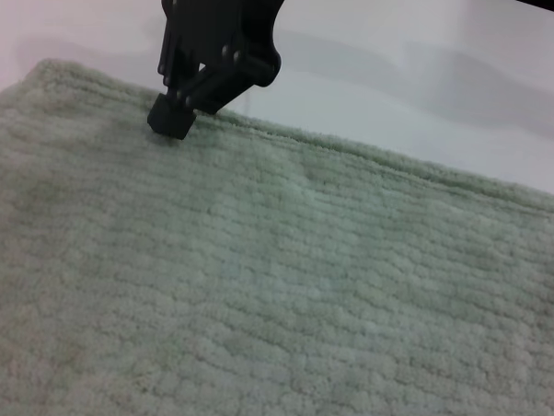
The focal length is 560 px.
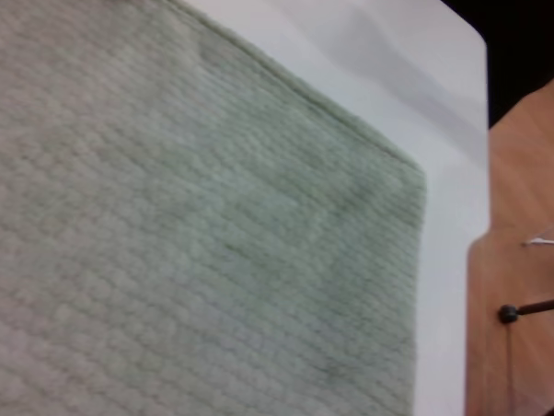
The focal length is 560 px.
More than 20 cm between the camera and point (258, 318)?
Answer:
Yes
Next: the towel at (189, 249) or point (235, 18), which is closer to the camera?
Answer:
towel at (189, 249)
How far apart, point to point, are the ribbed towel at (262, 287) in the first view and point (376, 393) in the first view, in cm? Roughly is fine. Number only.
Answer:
7
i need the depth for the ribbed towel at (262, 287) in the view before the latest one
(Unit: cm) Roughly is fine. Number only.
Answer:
25
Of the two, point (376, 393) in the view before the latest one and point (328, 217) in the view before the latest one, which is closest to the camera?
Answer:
point (376, 393) in the view before the latest one
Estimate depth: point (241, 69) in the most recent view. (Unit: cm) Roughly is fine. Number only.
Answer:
38
